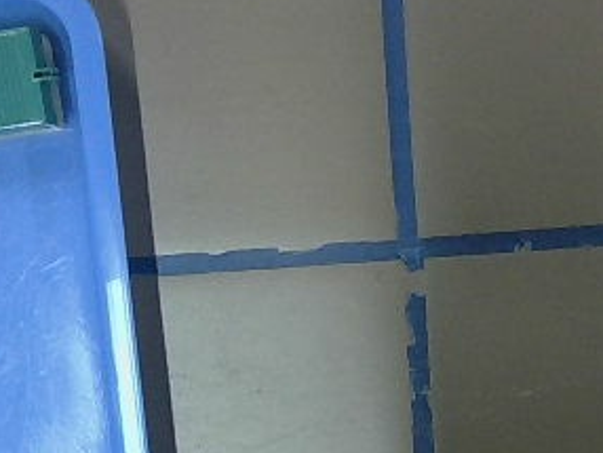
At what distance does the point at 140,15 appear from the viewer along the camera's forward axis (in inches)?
18.35

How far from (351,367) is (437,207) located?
0.086 metres

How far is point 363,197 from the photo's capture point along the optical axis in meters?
0.464

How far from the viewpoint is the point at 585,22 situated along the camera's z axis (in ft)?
1.494

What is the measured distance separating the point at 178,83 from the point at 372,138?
9.4 centimetres

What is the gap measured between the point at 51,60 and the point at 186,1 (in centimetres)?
6.7

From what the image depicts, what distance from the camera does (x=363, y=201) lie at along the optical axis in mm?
464

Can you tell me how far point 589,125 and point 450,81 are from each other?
6.7 cm

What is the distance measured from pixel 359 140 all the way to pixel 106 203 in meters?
0.120

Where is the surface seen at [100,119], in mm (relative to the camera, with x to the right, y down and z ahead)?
(-89, -47, 439)

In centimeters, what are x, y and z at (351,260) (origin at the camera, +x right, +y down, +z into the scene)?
(2.4, 1.6, 46.5)

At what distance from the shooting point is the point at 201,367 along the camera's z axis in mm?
471

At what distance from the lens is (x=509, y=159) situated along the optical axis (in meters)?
0.460

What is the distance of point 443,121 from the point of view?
1.511 ft

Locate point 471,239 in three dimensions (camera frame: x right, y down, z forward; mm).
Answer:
(80, 6, 462)

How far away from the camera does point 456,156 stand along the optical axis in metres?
0.461

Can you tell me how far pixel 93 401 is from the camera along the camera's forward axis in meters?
0.472
